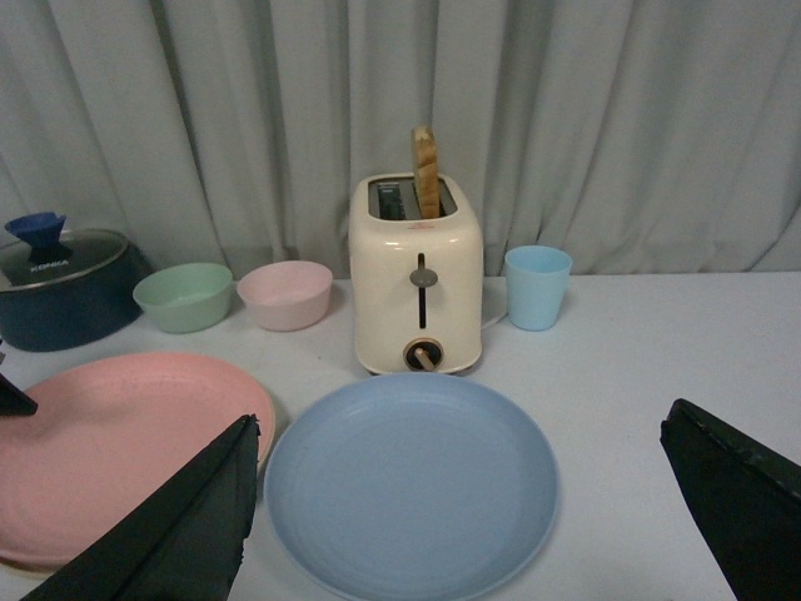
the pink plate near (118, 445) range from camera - 18 inches
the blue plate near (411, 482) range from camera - 16 inches
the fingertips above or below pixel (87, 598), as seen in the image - above
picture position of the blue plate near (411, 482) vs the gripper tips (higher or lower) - lower
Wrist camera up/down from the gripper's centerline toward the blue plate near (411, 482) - down
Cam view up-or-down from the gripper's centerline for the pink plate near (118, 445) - down
